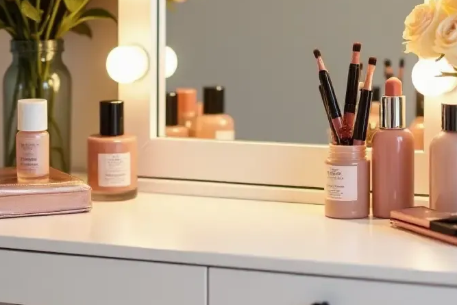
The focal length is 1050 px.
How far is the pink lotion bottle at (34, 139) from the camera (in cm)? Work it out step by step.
Edges: (32, 98), (32, 180)
True span parallel to the image plane: about 12.5 cm
Span in the image = 180 - 98 = 82 px
Distance from the camera = focal length * true span / span in the image = 1050 * 12.5 / 82 = 160.1 cm
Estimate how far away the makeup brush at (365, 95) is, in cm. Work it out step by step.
Edges: (370, 57), (358, 145)
True span parallel to the image plane: about 12.9 cm
Span in the image = sqrt((370 - 358)^2 + (145 - 57)^2) = 89 px
Distance from the camera = focal length * true span / span in the image = 1050 * 12.9 / 89 = 152.2 cm
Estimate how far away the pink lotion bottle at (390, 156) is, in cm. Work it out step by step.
Edges: (389, 78), (389, 217)
True span parallel to the image plane: about 20.0 cm
Span in the image = 217 - 78 = 139 px
Distance from the camera = focal length * true span / span in the image = 1050 * 20.0 / 139 = 151.1 cm
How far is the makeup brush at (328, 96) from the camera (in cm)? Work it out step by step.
Edges: (315, 49), (342, 144)
True span parallel to the image plane: about 14.6 cm
Span in the image = sqrt((342 - 315)^2 + (144 - 49)^2) = 99 px
Distance from the camera = focal length * true span / span in the image = 1050 * 14.6 / 99 = 154.8 cm
